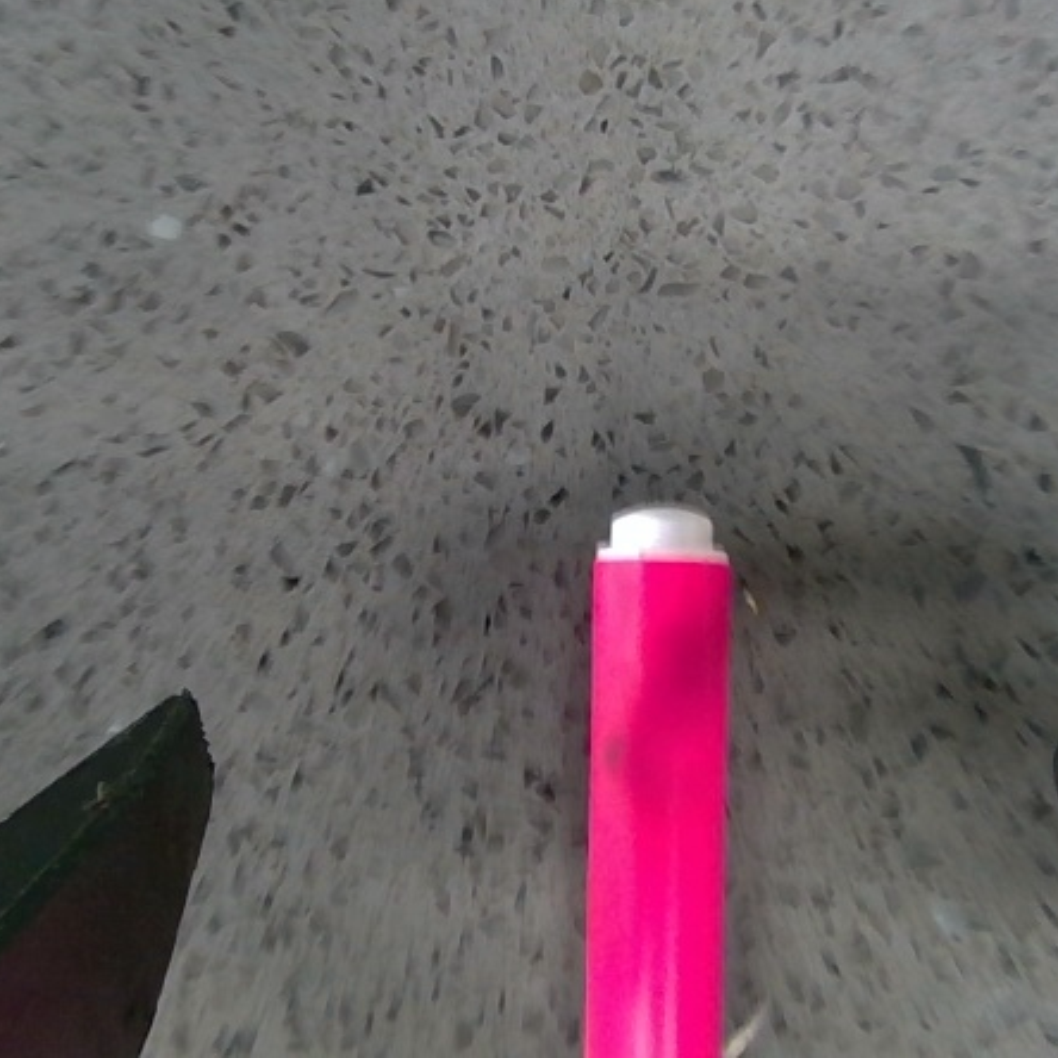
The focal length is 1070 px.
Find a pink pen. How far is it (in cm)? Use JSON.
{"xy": [658, 570], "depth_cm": 11.0}
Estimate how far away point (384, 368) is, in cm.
13.6
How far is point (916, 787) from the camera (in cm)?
12.6
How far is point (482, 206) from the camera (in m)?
0.137
